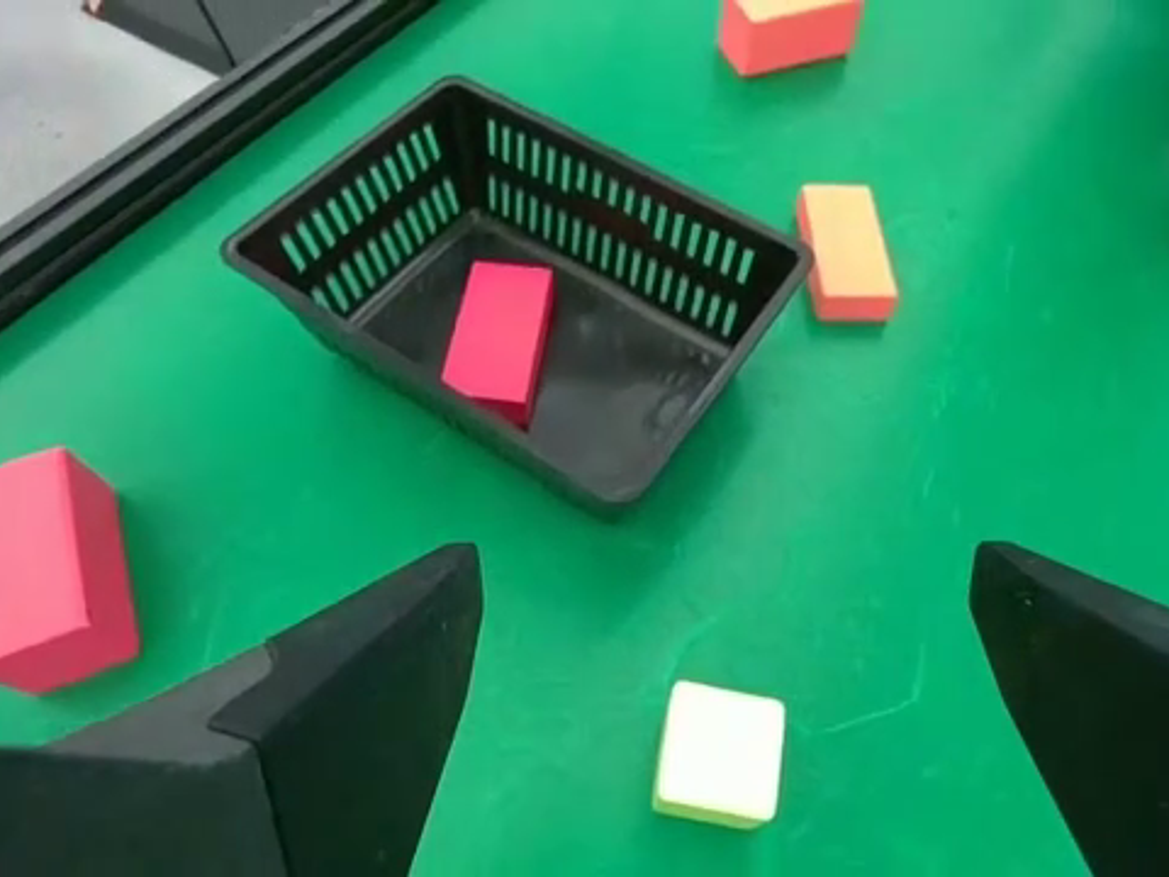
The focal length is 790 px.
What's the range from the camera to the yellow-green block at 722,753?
20.2 cm
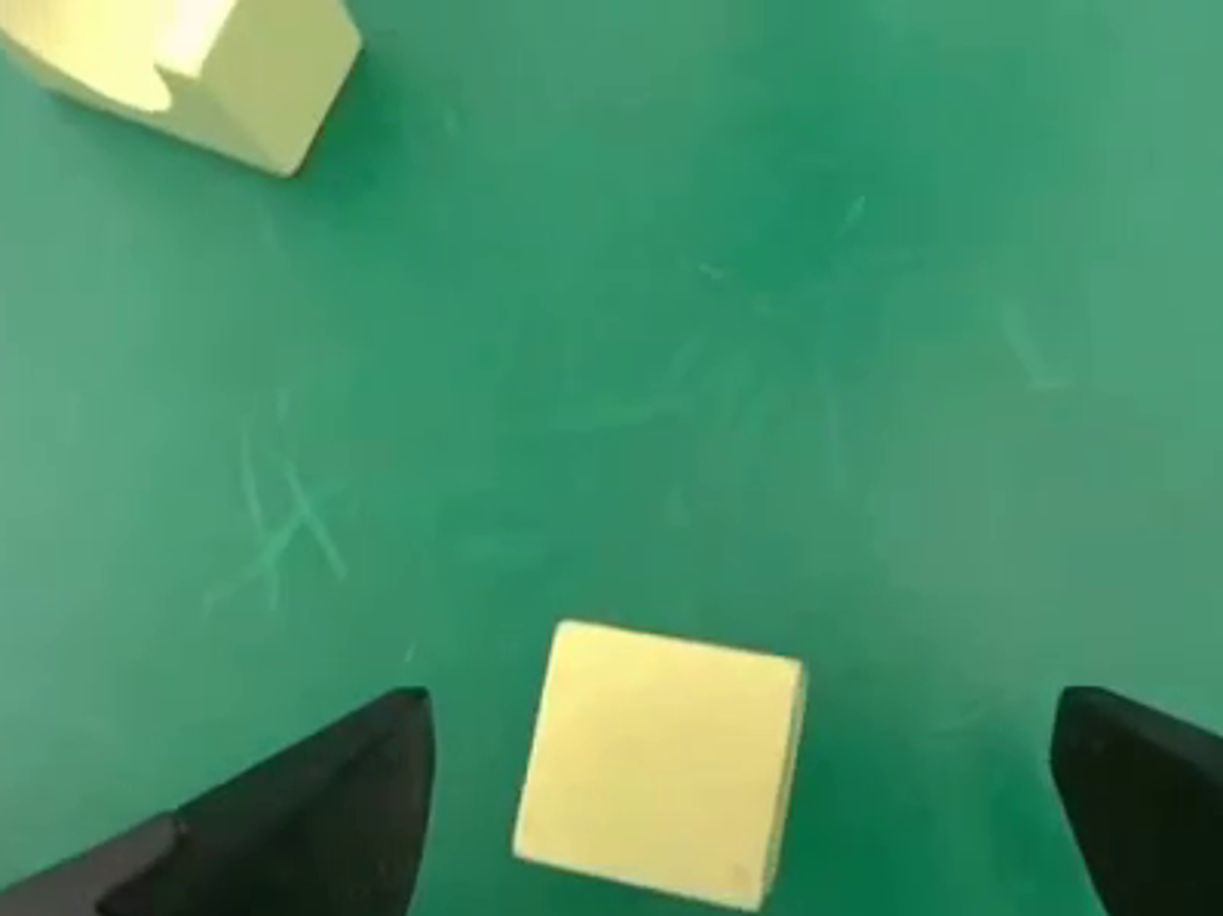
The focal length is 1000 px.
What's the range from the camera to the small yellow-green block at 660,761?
12.6 cm
